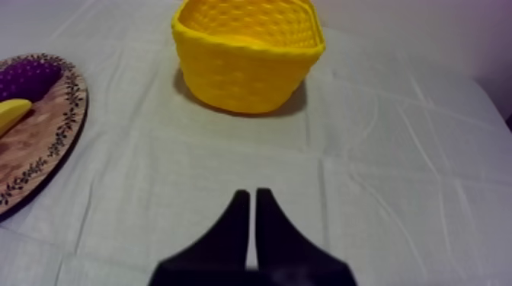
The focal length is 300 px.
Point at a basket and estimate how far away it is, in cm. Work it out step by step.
Pixel: (244, 76)
Opposite edges: (178, 57), (320, 57)
Size in pixels = 320 - 178 = 142 px
Actual size ≈ 16.0 cm
Distance from the camera = focal length * actual size / size in pixels = 300 * 16.0 / 142 = 33.8 cm
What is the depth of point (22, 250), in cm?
19.8
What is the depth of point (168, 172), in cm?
29.7
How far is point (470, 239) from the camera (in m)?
0.316
